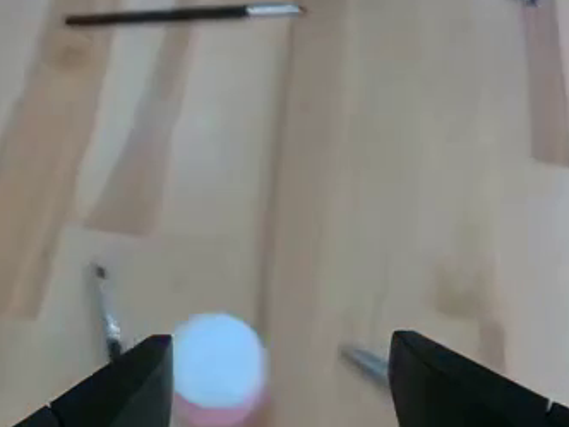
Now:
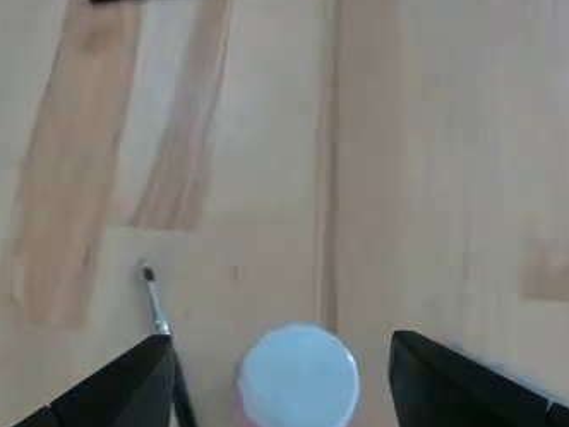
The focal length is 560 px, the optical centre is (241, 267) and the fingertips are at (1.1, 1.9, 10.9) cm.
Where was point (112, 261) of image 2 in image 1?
[67, 259]
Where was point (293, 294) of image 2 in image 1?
[228, 295]
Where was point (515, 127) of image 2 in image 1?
[431, 165]
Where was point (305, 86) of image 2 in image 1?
[255, 115]
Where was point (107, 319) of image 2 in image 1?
[60, 312]
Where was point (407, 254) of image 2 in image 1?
[330, 268]
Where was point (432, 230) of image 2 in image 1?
[354, 249]
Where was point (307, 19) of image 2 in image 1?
[262, 56]
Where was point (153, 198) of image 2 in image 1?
[109, 203]
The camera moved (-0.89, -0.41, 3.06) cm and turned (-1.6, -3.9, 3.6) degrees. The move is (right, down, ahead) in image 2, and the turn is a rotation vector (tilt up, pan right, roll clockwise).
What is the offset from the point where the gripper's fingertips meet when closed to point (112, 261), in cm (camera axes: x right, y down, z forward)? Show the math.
Same point in image 1: (67, 259)
Lens distortion: small
With the camera's turn undone = (67, 259) rotated by (1.6, 3.9, -3.6) degrees = (107, 253)
Disparity in y = 253 - 261 = -8 px, too small to triangulate
Depth by eye: about 24.2 cm
Right of the camera = (x - centre x) * depth / focal length = (112 - 241) * 24.2 / 560 = -5.6 cm
Down from the camera = (y - centre y) * depth / focal length = (261 - 267) * 24.2 / 560 = -0.3 cm
Offset = (right, down, depth) - fingertips = (-5.6, -0.3, 24.2) - (1.1, 1.9, 10.9) = (-6.7, -2.2, 13.3) cm
If I closed now, would that point be between the fingertips? no
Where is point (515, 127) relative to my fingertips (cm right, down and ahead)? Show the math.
Same point in image 1: (431, 165)
Lens distortion: small
With the camera's turn undone = (431, 165) rotated by (1.6, 3.9, -3.6) degrees = (468, 133)
Disparity in x = 468 - 515 = -47 px
Pixels from centre = 468 - 241 = 227 px
Depth = (focal length * move right - pixels from centre * move ahead) / disparity = (560 * (-0.89) - 227 * 3.06) / (-47) = (-498.4 - 694.62) / (-47) = -1193.02 / (-47) = 25.4 cm
Right of the camera = (x - centre x) * depth / focal length = (515 - 241) * 25.4 / 560 = 12.4 cm
Down from the camera = (y - centre y) * depth / focal length = (127 - 267) * 25.4 / 560 = -6.3 cm
Offset = (right, down, depth) - fingertips = (12.4, -6.3, 25.4) - (1.1, 1.9, 10.9) = (11.3, -8.2, 14.5) cm
If I closed now, would that point be between the fingertips? no
